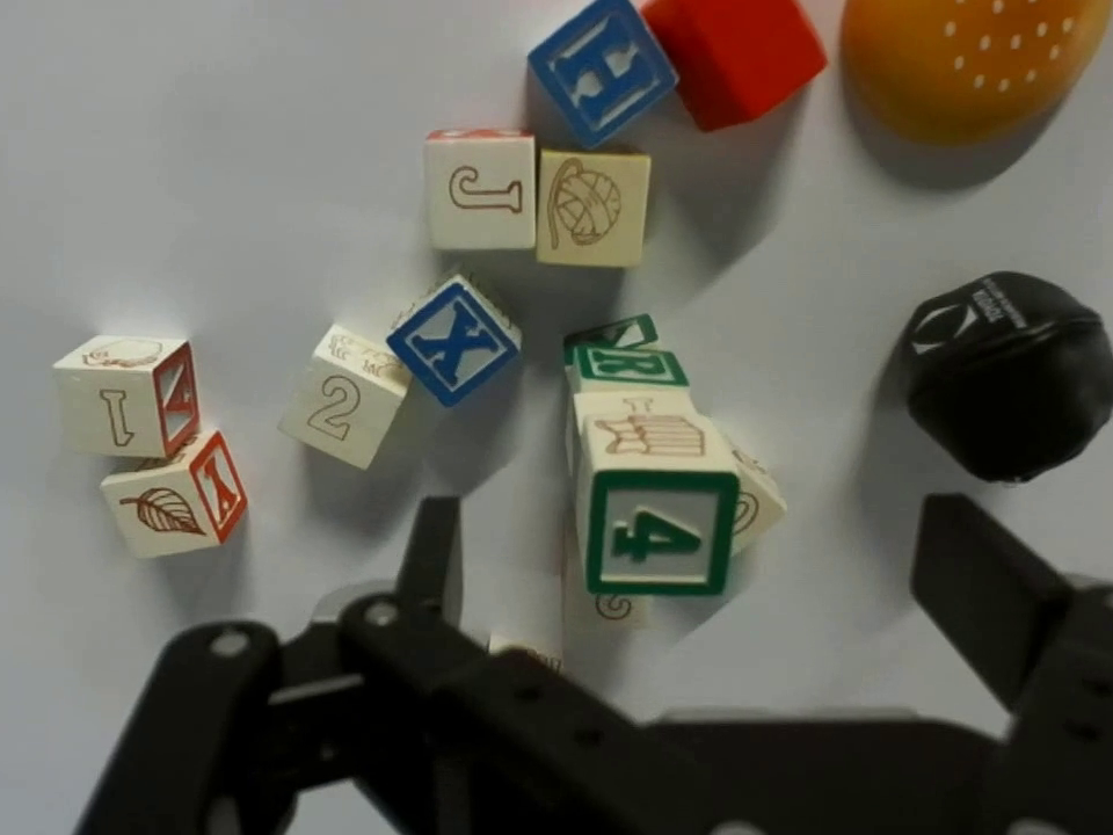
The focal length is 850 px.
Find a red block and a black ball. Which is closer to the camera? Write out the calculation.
Red block: pixel (736, 51), depth ≈ 21.5 cm
Black ball: pixel (1013, 376), depth ≈ 23.8 cm
Comparison: 21.5 < 23.8
Closer: red block
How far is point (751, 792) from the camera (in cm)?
8.1
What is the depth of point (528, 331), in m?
0.280
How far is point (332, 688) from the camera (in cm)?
11.1
